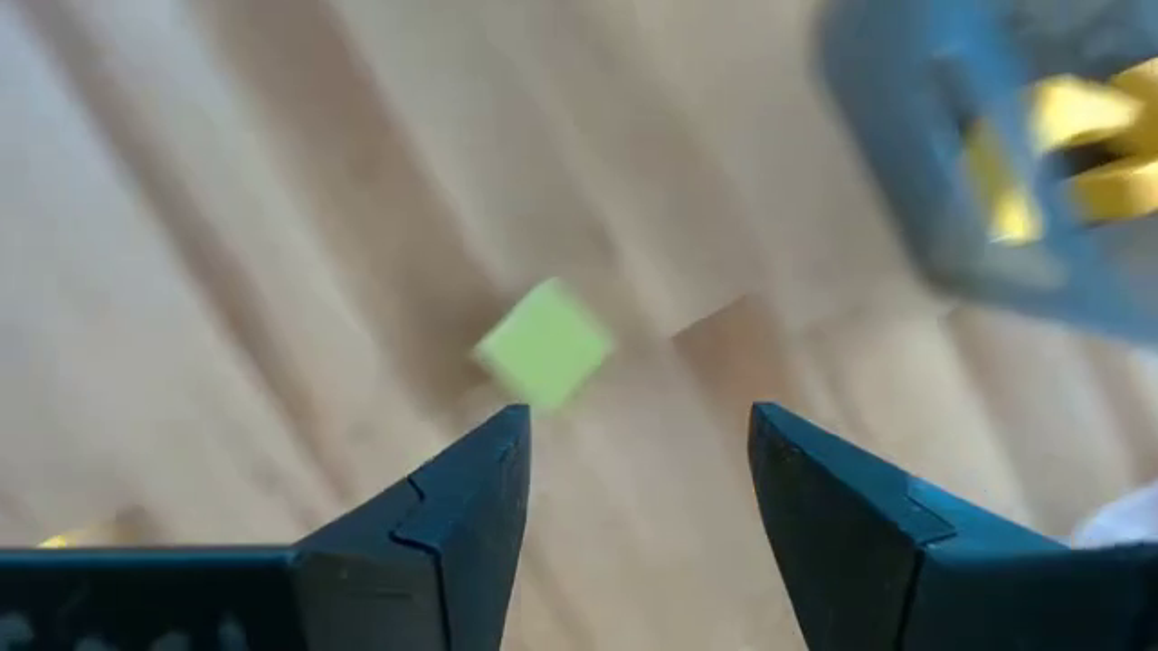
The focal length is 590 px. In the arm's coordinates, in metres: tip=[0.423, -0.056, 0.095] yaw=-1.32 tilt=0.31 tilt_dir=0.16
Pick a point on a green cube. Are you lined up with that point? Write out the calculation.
Green cube: pixel (545, 344)
Where the gripper would land: (610, 363)
Gap right in the image ≈ -0.023 m
Gap up in the image ≈ 0.009 m
Image right, in the arm's axes = (cos(yaw), sin(yaw)) = (cos(-1.32), sin(-1.32)) = (0.248, -0.969)
Image up, in the arm's axes = (-sin(yaw), cos(yaw)) = (0.969, 0.248)
Move = gap right × image right + gap up × image up = -0.023 × (0.248, -0.969) + 0.009 × (0.969, 0.248) = (0.003, 0.025) m
Goal = tip + move = (0.423, -0.056) + (0.003, 0.025) = (0.426, -0.031) m
Length of the move = √(0.003² + 0.025²) = 0.025 m
Lined up (within 0.02 m)? 0.025 ≥ 0.02, so no
